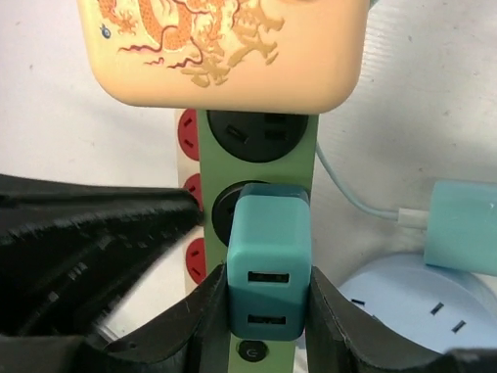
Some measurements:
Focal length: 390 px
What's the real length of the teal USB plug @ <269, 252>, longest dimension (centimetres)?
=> My estimate is 5.5 centimetres.
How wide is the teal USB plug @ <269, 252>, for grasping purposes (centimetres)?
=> It measures about 2.6 centimetres.
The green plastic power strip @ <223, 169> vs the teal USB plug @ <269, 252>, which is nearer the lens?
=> The teal USB plug is closest.
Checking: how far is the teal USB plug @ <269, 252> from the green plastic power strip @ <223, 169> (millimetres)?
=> About 45 millimetres, straight-line.
